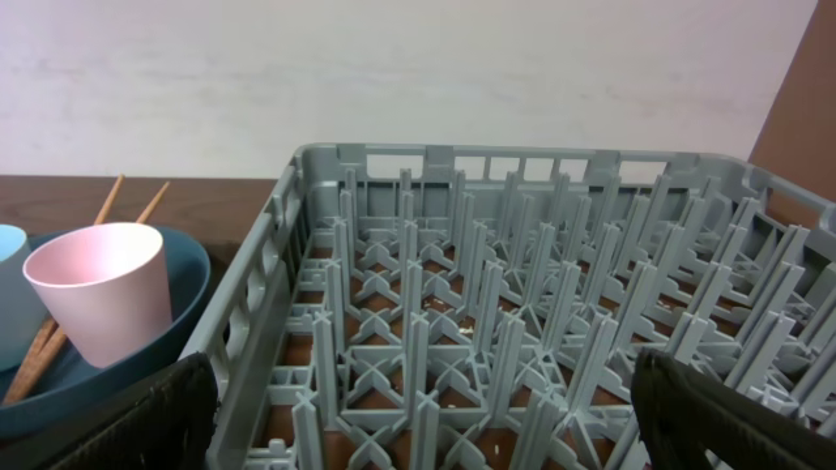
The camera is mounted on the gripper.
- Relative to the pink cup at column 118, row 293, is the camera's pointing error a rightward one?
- yes
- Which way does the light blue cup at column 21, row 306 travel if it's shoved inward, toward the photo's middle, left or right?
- right
